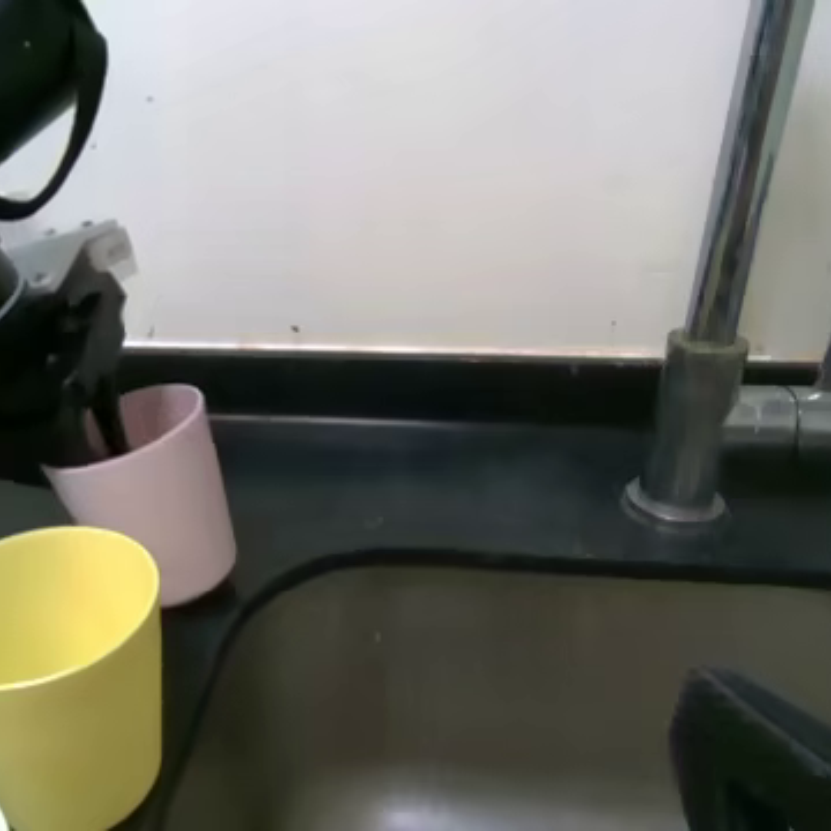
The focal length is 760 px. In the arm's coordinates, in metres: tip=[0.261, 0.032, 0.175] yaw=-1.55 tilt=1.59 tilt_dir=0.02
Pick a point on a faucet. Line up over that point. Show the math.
Faucet: at (719, 301)
Where the gripper would land: below the image
Error right in the image ≈ 0.185 m
Error up in the image ≈ 0.268 m
Image right, in the arm's axes = (cos(yaw), sin(yaw)) = (cos(-1.55), sin(-1.55)) = (0.021, -1.000)
Image up, in the arm's axes = (-sin(yaw), cos(yaw)) = (1.000, 0.021)
Move = error right × image right + error up × image up = 0.185 × (0.021, -1.000) + 0.268 × (1.000, 0.021) = (0.272, -0.179) m
Goal = tip + move = (0.261, 0.032) + (0.272, -0.179) = (0.533, -0.147) m
Length of the move = √(0.272² + (-0.179)²) = 0.326 m
Already lined up (within 0.02 m)? 0.326 ≥ 0.02, so no
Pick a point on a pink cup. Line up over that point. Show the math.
Pink cup: at (162, 499)
Where the gripper would land: below the image
Error right in the image ≈ -0.069 m
Error up in the image ≈ 0.185 m
Image right, in the arm's axes = (cos(yaw), sin(yaw)) = (cos(-1.55), sin(-1.55)) = (0.021, -1.000)
Image up, in the arm's axes = (-sin(yaw), cos(yaw)) = (1.000, 0.021)
Move = error right × image right + error up × image up = -0.069 × (0.021, -1.000) + 0.185 × (1.000, 0.021) = (0.184, 0.073) m
Goal = tip + move = (0.261, 0.032) + (0.184, 0.073) = (0.445, 0.105) m
Length of the move = √(0.184² + 0.073²) = 0.198 m
Already lined up (within 0.02 m)? 0.198 ≥ 0.02, so no
